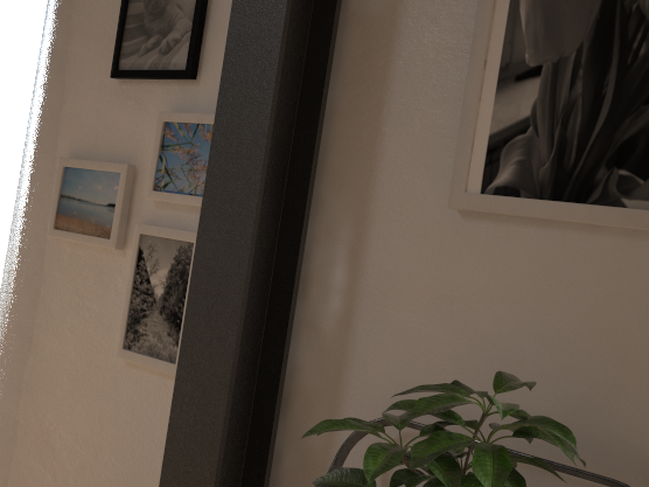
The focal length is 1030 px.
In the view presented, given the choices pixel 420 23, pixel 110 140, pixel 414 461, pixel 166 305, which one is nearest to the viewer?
pixel 414 461

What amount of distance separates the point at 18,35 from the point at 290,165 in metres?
0.96

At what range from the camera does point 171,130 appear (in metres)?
2.09

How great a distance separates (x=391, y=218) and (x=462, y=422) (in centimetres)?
52

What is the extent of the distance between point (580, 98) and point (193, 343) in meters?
0.75

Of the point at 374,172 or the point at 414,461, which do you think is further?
the point at 374,172

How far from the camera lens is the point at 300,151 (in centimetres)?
183

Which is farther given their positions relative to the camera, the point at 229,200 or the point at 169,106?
the point at 169,106

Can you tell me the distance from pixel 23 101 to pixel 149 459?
3.05 feet

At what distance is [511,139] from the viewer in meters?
1.59

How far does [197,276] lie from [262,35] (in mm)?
425

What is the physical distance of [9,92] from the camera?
2.42 meters

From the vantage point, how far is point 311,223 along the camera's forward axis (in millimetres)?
1856

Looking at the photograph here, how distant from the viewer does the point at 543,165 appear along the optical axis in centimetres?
156

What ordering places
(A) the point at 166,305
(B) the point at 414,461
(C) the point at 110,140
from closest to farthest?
1. (B) the point at 414,461
2. (A) the point at 166,305
3. (C) the point at 110,140

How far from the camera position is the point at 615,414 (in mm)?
1480

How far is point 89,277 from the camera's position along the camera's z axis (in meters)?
2.24

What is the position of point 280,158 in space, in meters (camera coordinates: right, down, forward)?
(-0.08, -0.15, 1.82)

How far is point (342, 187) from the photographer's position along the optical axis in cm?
182

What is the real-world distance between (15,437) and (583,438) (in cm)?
138

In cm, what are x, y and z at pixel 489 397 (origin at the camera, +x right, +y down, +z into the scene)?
(20, 19, 129)

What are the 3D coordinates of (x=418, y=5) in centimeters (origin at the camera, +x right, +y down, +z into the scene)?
(16, -40, 175)

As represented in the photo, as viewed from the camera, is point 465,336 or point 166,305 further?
point 166,305
